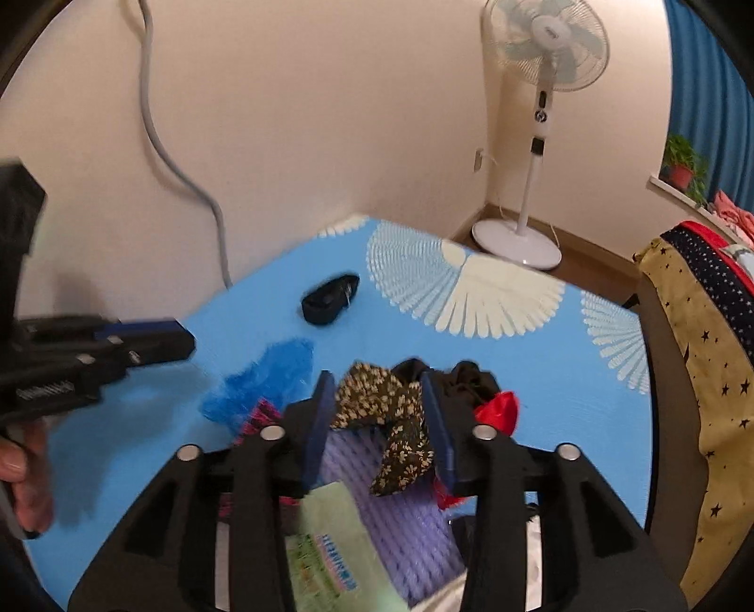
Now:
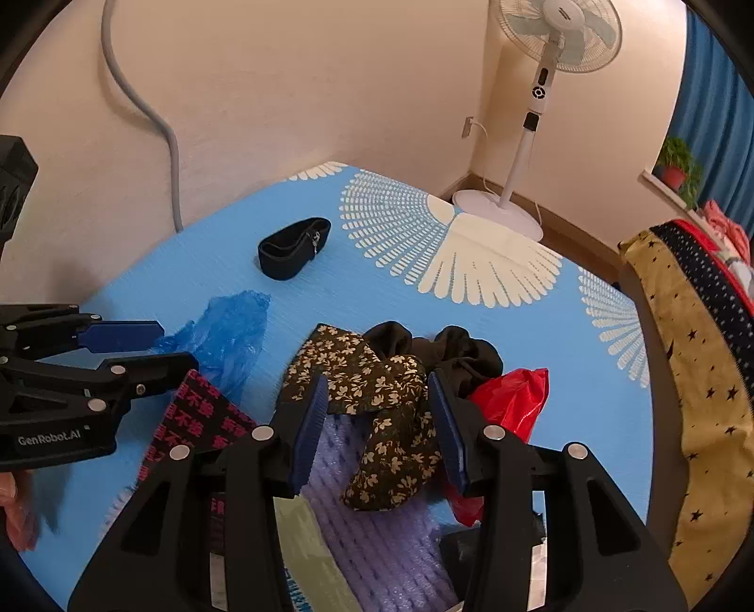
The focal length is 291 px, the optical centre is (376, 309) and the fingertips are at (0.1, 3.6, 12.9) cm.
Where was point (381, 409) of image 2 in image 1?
[400, 419]
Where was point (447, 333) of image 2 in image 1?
[460, 366]
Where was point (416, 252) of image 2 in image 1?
[433, 296]
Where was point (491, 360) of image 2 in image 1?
[490, 387]
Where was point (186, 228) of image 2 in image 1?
[235, 284]
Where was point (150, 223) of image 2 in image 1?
[204, 280]
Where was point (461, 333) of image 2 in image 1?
[471, 366]
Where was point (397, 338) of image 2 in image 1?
[417, 371]
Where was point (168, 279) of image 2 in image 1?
[226, 328]
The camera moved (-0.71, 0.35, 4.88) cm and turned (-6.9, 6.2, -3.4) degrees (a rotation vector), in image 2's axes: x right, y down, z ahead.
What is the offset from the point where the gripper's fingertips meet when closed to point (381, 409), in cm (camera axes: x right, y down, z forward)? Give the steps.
Same point in image 1: (400, 419)
Lens distortion: too large to triangulate
Depth ≈ 11.9 cm
Right of the camera ≈ 0.2 cm
Down from the camera ≈ 4.3 cm
From the fingertips = (right, down, depth) - fingertips = (0.2, 4.3, 11.9) - (0.1, 3.6, 12.9) = (0.1, 0.7, -1.0) cm
Between the fingers? yes
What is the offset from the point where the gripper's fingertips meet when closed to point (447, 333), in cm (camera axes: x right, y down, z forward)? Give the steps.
Same point in image 1: (460, 366)
Lens distortion: small
With the camera's turn undone = (460, 366) rotated by (6.9, -6.2, 3.4) degrees = (423, 333)
Parallax in x = 423 - 447 = -24 px
Pixels from centre = 423 - 376 = 47 px
Depth = (focal length · move right - pixels from centre · move ahead) / parallax = (291 · (-0.71) - 47 · 4.88) / (-24) = (-206.61 - 229.36) / (-24) = -435.97 / (-24) = 18.2 cm
Right of the camera ≈ 4.6 cm
Down from the camera ≈ 1.5 cm
From the fingertips = (right, down, depth) - fingertips = (4.6, 1.5, 18.2) - (0.1, 3.6, 12.9) = (4.5, -2.1, 5.3) cm
Between the fingers? no
